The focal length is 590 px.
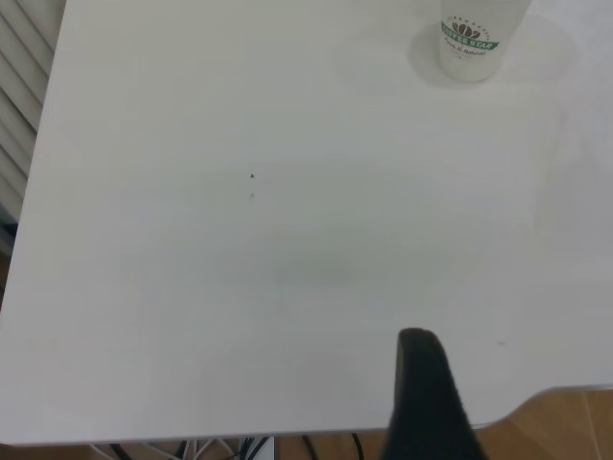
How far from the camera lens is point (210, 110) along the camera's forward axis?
600 mm

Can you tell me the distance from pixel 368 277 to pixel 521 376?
14.4 centimetres

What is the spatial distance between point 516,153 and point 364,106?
15.1 cm

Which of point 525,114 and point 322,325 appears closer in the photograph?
point 322,325

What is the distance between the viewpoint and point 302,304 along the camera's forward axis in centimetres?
50.4

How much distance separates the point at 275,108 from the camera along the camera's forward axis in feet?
1.95

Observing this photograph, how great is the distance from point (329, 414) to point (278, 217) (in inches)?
7.10

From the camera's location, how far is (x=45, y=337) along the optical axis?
1.668 feet

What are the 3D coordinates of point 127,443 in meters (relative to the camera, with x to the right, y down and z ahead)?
(-0.142, 0.170, 0.475)

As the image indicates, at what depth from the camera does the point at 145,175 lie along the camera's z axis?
1.877 feet

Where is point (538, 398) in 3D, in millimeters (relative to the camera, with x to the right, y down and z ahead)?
(182, 132, 466)

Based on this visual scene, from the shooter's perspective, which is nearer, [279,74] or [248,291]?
[248,291]

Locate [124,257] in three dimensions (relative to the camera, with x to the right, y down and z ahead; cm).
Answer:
(-16.3, 2.4, 53.6)

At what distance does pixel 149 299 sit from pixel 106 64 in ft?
0.90

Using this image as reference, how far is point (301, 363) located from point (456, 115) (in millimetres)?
282

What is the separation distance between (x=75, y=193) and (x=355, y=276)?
0.913 feet

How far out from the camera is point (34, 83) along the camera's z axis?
2.593ft

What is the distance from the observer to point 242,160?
0.57 m

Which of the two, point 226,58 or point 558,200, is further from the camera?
point 226,58

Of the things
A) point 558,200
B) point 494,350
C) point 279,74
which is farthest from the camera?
point 279,74

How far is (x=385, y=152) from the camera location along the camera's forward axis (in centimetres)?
56.4

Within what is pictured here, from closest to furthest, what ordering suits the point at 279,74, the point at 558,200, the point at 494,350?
1. the point at 494,350
2. the point at 558,200
3. the point at 279,74

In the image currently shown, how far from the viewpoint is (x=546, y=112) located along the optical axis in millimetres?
570
